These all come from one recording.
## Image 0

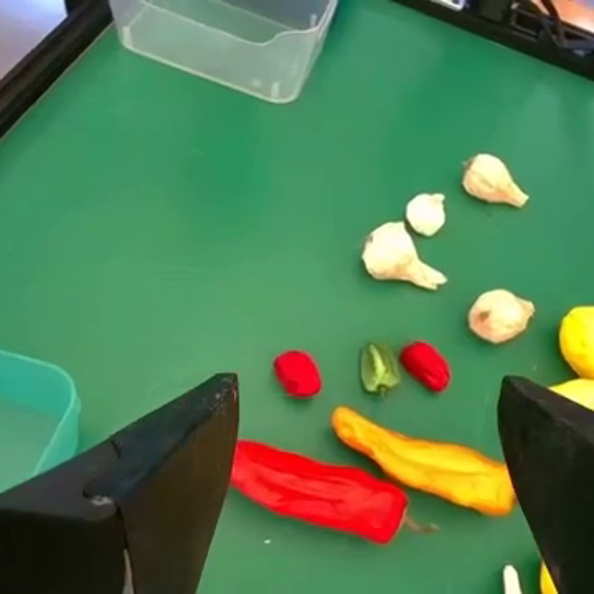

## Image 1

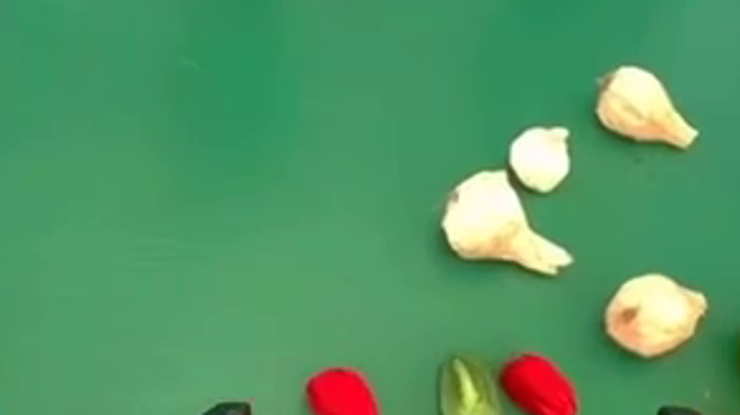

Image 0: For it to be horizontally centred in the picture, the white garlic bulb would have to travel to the left.
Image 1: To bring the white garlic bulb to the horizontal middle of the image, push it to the left.
